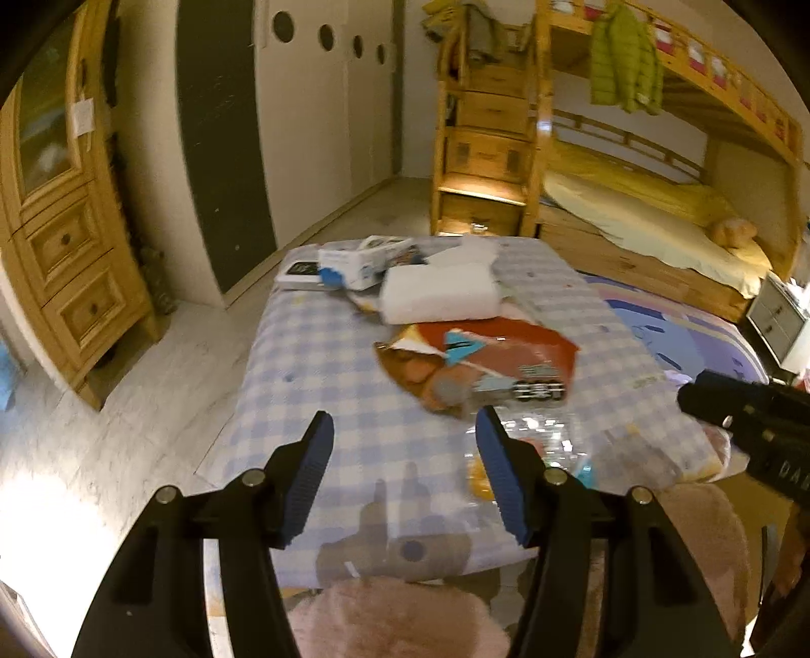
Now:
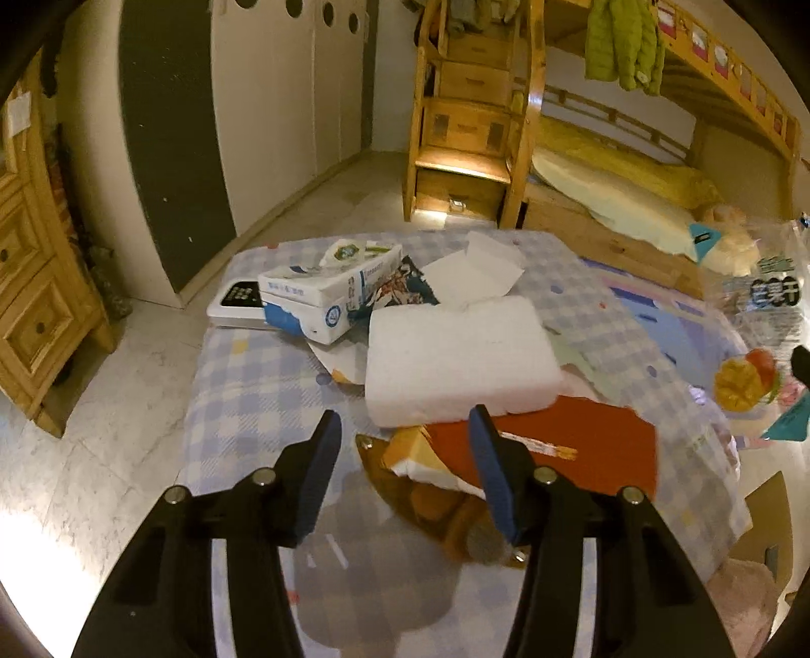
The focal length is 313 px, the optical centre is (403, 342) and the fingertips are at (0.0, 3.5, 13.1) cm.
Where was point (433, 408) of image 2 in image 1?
[420, 310]
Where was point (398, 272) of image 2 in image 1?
[408, 252]
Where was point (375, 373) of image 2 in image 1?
[388, 294]
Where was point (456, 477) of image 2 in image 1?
[433, 347]
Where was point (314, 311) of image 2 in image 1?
[354, 268]
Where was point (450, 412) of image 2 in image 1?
[430, 311]
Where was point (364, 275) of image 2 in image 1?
[386, 251]
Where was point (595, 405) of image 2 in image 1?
[532, 325]
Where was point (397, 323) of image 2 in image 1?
[403, 271]
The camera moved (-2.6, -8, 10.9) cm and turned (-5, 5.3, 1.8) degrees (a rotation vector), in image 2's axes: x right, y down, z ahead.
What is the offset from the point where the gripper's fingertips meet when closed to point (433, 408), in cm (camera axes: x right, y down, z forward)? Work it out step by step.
Same point in image 1: (420, 310)
Lens distortion: small
With the camera's turn undone = (420, 310) rotated by (5, -5.3, -1.8) degrees = (390, 282)
Parallax in y = 282 - 408 = -126 px
Pixels from centre = 282 - 342 = -60 px
Depth = (focal length * move down - pixels from centre * move ahead) / parallax = (313 * (-8) - (-60) * 10.9) / (-126) = (-2504 - (-654)) / (-126) = -1850 / (-126) = 14.7 cm
Right of the camera = (x - centre x) * depth / focal length = (433 - 403) * 14.7 / 313 = 1.4 cm
Down from the camera = (y - centre y) * depth / focal length = (408 - 342) * 14.7 / 313 = 3.1 cm
From the fingertips = (right, down, depth) - fingertips = (1.4, 3.1, 14.7) - (0.0, 3.5, 13.1) = (1.4, -0.4, 1.6) cm
Is that point where the fingertips would close? no
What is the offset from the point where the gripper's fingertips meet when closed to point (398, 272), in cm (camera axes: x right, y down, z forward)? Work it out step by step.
Same point in image 1: (408, 252)
Lens distortion: small
With the camera's turn undone = (408, 252) rotated by (5, -5.3, -1.8) degrees = (375, 222)
Parallax in y = 222 - 272 = -50 px
Pixels from centre = 222 - 342 = -120 px
Depth = (focal length * move down - pixels from centre * move ahead) / parallax = (313 * (-8) - (-120) * 10.9) / (-50) = (-2504 - (-1308)) / (-50) = -1196 / (-50) = 23.9 cm
Right of the camera = (x - centre x) * depth / focal length = (398 - 403) * 23.9 / 313 = -0.4 cm
Down from the camera = (y - centre y) * depth / focal length = (272 - 342) * 23.9 / 313 = -5.3 cm
From the fingertips = (right, down, depth) - fingertips = (-0.4, -5.3, 23.9) - (0.0, 3.5, 13.1) = (-0.4, -8.8, 10.8) cm
Is that point where the fingertips would close? no
